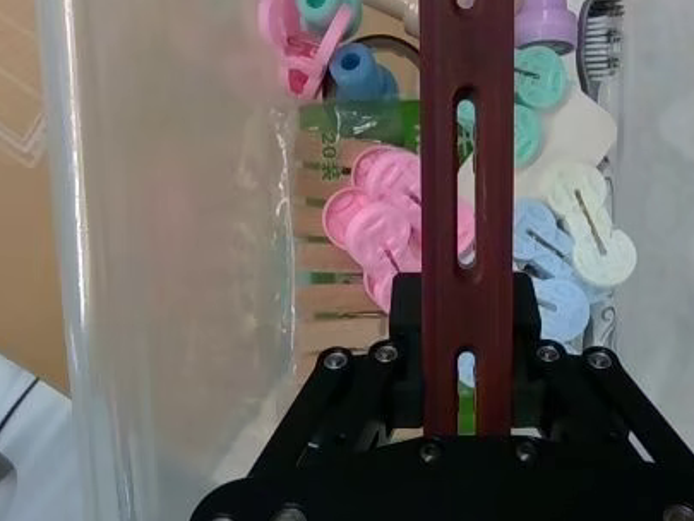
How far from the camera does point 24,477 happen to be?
704 millimetres

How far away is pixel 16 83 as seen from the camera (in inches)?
19.27

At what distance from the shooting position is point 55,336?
20.69 inches

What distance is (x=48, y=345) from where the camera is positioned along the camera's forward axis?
0.527 m

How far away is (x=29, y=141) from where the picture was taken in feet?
1.630

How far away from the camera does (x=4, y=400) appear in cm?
68.2

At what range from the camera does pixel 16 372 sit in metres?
0.682

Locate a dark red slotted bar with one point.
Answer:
(465,17)

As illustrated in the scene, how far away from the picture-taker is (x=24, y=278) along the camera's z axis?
0.518 meters
